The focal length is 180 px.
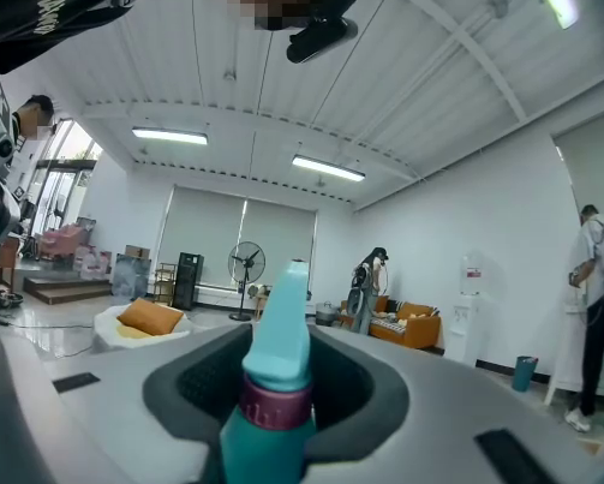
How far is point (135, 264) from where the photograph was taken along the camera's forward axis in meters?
2.414

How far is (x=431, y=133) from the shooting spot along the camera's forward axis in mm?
1933

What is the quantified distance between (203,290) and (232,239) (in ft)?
3.945

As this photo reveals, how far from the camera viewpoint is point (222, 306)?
10.660 feet

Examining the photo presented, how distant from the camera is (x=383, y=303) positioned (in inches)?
120.15

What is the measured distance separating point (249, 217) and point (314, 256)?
66.20 inches

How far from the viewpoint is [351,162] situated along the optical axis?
288.6cm

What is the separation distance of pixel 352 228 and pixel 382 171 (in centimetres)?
173.0

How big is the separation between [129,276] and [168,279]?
2.444 ft

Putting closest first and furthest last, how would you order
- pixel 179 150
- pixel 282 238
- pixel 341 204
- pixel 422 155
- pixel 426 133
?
pixel 426 133
pixel 422 155
pixel 179 150
pixel 282 238
pixel 341 204

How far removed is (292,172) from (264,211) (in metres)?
1.108

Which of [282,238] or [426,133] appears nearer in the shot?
[426,133]

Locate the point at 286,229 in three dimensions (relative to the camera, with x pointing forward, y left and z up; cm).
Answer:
(405.9, 34.9, 27.2)

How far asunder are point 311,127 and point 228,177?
2296 millimetres

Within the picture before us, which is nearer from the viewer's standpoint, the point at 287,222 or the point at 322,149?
the point at 322,149

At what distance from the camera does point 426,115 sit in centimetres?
168.3

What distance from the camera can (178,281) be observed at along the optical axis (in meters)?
2.737

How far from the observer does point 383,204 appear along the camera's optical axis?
362.7 cm

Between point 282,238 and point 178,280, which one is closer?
point 178,280

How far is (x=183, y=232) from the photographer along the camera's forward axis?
11.022 ft

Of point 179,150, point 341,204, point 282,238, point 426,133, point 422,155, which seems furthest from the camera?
point 341,204

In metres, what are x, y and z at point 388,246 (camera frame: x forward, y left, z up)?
(3.374, -1.671, -0.095)

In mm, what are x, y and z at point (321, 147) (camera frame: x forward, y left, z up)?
(2305, -281, 1288)
